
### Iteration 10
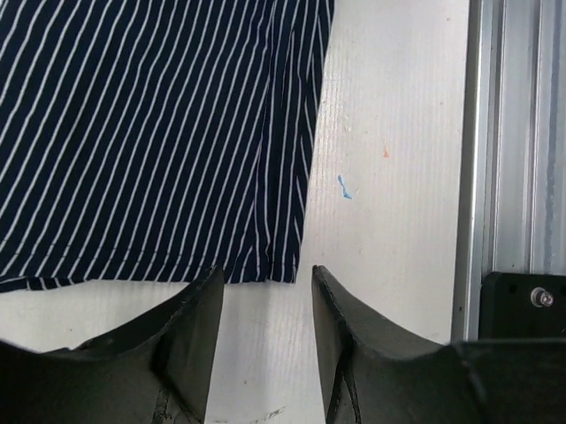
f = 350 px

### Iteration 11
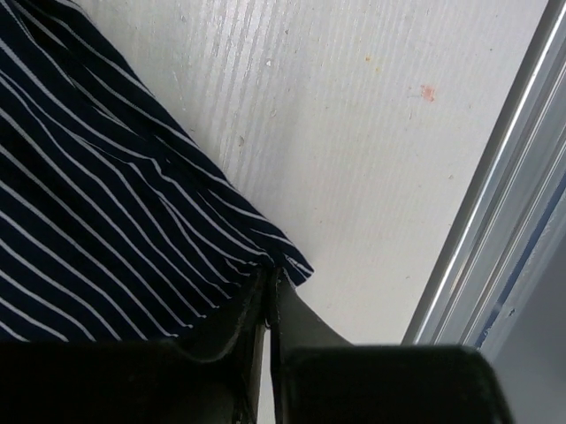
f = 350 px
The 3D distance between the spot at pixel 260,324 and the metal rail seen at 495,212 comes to 16.2 cm.
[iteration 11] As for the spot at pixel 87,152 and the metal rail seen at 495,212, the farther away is the metal rail seen at 495,212.
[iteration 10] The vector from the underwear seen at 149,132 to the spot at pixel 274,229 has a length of 8.9 cm.
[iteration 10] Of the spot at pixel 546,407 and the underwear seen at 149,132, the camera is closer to the spot at pixel 546,407.
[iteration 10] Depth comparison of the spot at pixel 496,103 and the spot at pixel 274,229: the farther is the spot at pixel 496,103.
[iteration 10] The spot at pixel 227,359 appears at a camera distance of 19.9 cm.
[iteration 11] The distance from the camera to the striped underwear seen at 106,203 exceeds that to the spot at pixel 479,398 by 8.4 cm.
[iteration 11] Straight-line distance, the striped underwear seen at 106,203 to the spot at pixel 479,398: 11.6 cm.
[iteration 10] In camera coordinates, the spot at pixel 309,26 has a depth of 21.1 cm.
